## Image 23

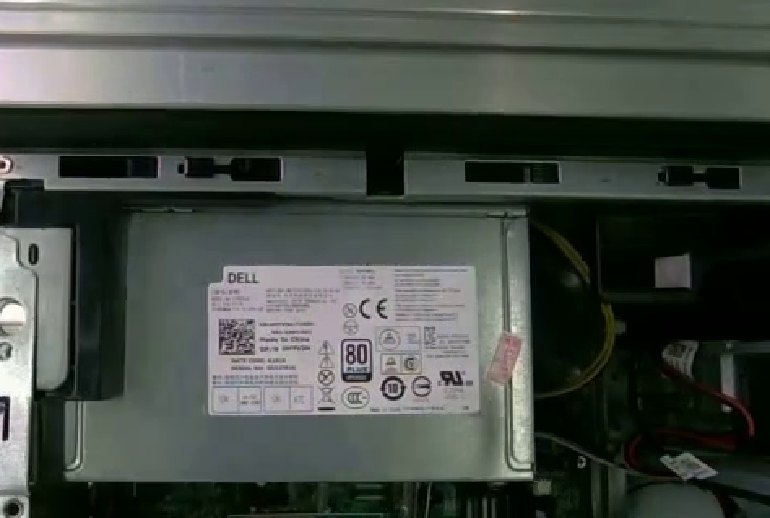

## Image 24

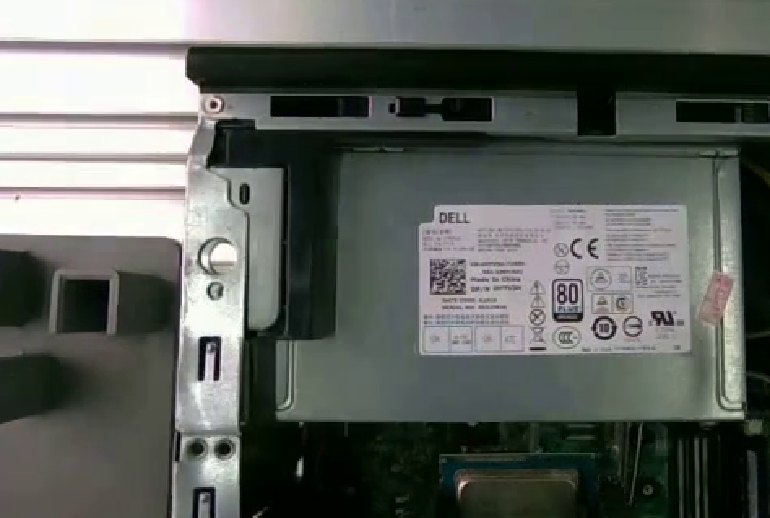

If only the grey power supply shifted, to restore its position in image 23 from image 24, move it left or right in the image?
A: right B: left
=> B
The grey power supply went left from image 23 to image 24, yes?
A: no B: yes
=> A
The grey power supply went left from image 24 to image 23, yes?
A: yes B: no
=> A
